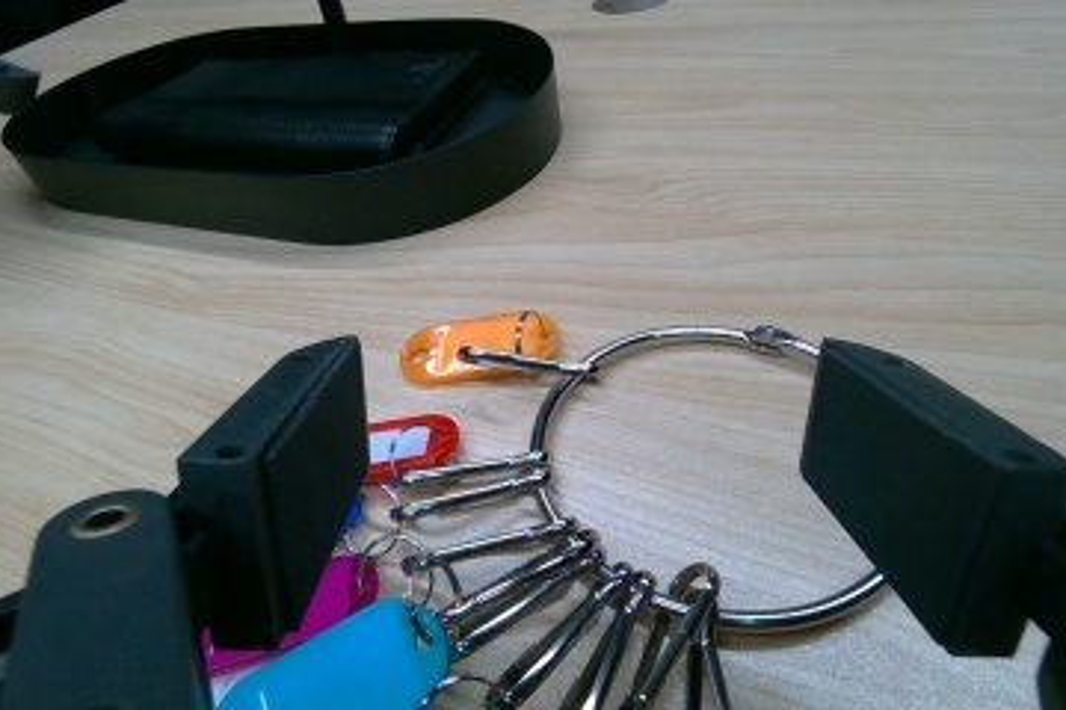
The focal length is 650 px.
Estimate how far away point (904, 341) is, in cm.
17.3
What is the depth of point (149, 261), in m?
0.26
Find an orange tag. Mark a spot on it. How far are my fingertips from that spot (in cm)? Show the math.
Where the fingertips would meet: at (582, 392), depth ≈ 11.2 cm
Orange tag: at (522, 332), depth ≈ 17.9 cm
Ahead = object depth - fingertip depth = 17.9 - 11.2 = 6.7 cm
Right of the fingertips ≈ -1.1 cm
Down from the fingertips ≈ -1.3 cm
Total distance = √(ahead² + right² + down²) = √(6.7² + (-1.1)² + (-1.3)²) = 6.9 cm
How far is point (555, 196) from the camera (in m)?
0.25
